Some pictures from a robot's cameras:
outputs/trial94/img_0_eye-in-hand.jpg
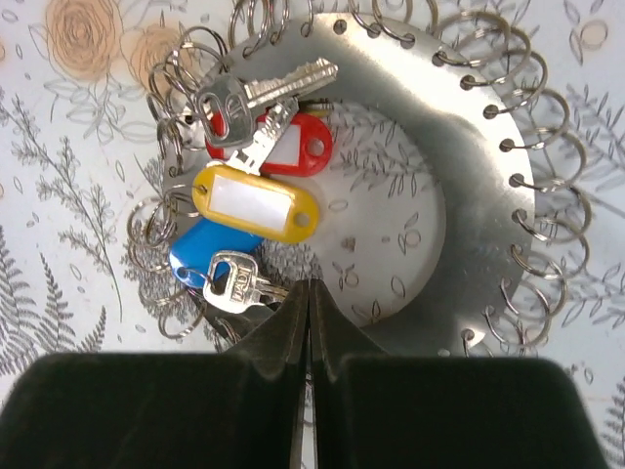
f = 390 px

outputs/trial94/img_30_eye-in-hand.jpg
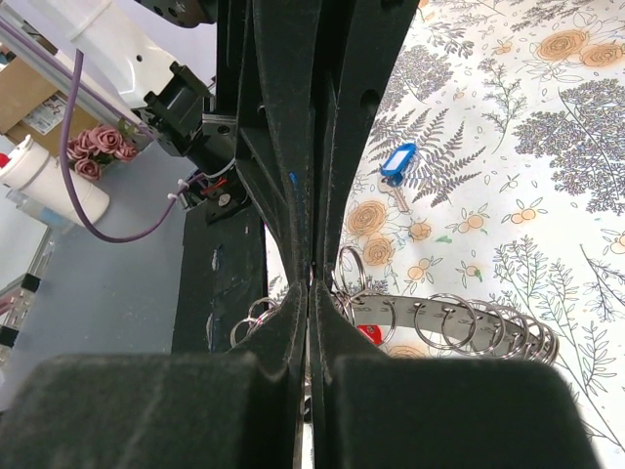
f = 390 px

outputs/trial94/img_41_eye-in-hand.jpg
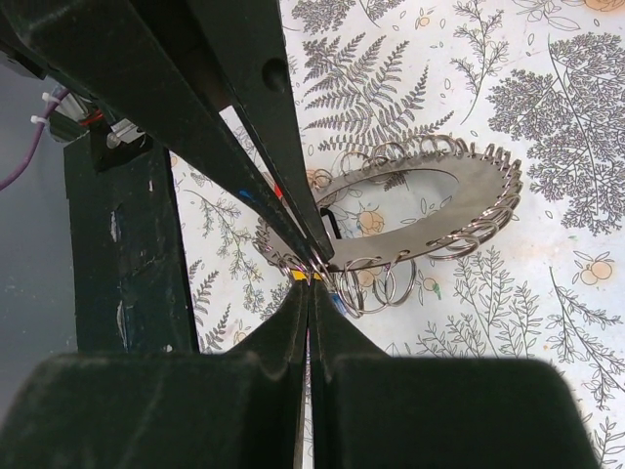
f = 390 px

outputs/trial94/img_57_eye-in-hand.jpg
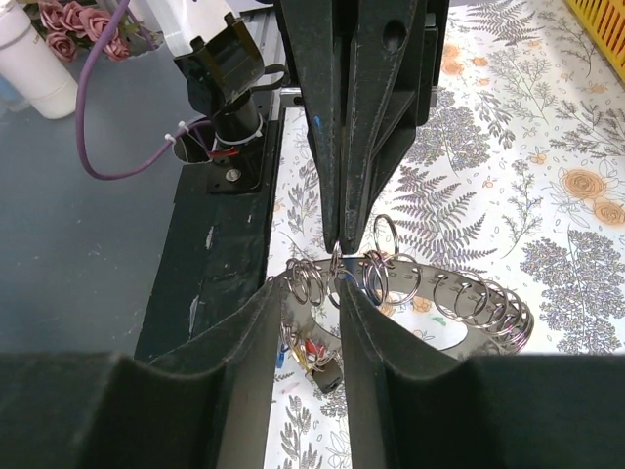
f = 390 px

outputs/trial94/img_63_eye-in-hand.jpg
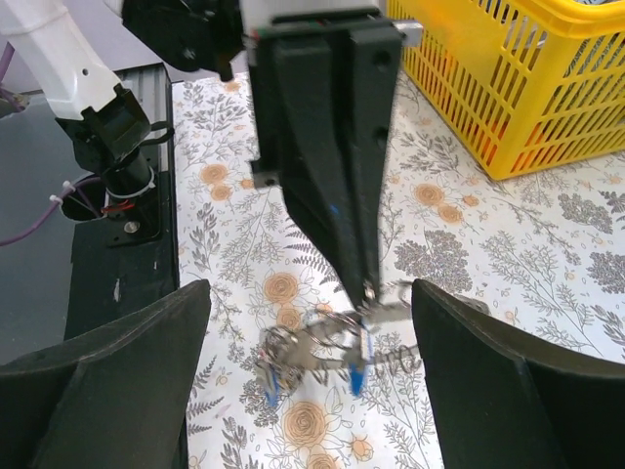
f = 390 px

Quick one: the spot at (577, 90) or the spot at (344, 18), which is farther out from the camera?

The spot at (577, 90).

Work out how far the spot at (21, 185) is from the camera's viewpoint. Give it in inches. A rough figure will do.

22 inches.

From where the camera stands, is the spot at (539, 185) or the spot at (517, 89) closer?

The spot at (517, 89).

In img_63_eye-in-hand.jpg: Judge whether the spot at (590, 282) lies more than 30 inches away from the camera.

No.

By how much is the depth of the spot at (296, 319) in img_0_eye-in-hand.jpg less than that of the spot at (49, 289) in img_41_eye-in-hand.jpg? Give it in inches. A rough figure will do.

11 inches.

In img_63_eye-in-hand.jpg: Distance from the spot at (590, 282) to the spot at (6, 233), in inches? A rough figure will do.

29 inches.

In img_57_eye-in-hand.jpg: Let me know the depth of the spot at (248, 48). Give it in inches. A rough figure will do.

16 inches.

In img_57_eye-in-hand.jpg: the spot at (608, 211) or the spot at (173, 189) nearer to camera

The spot at (608, 211).

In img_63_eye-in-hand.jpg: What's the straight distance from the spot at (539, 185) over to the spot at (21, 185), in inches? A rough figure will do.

29 inches.

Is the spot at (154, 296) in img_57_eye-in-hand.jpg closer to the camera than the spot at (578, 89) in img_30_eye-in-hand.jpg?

No.

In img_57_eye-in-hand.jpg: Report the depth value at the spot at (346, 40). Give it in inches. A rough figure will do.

5 inches.

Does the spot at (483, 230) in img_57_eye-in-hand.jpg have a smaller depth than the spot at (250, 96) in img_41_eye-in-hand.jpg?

No.

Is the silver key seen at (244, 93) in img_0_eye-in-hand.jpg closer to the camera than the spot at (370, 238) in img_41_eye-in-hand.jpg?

Yes.

